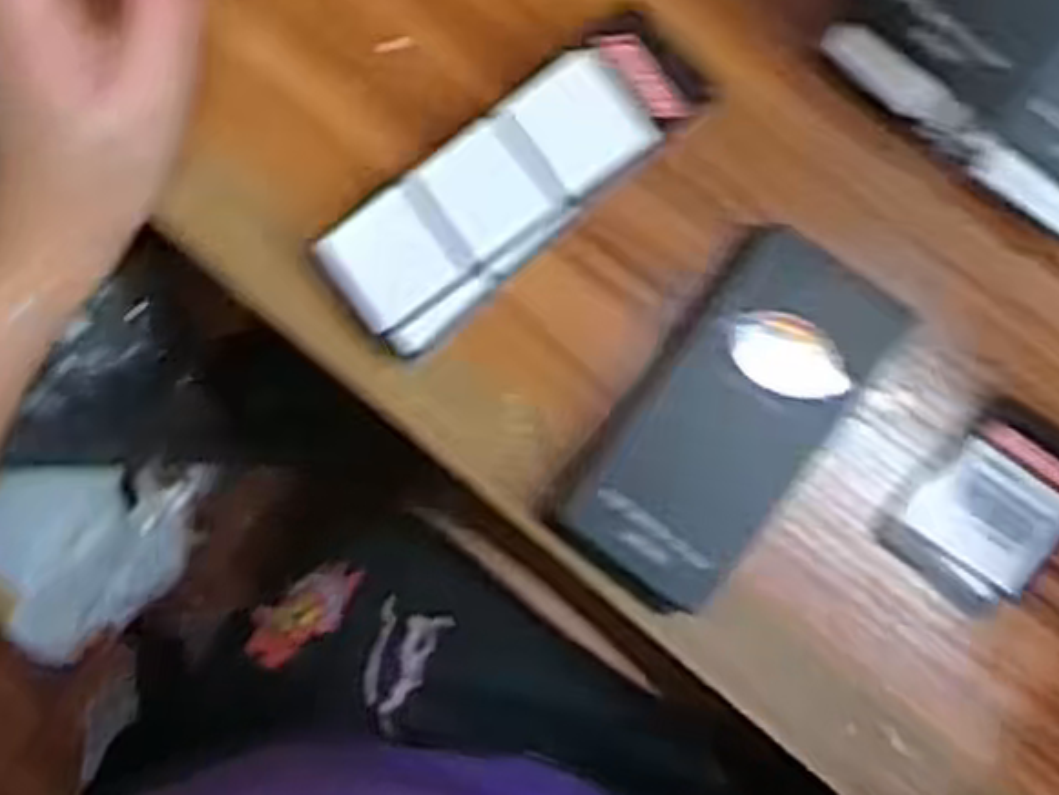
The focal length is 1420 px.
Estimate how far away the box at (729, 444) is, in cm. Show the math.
Endpoints: (845, 263), (609, 574)
Real size: about 11.7 cm
Size in pixels = sqrt((845 - 609)^2 + (574 - 263)^2) = 390 px
Depth = focal length * real size / size in pixels = 1420 * 11.7 / 390 = 42.6 cm
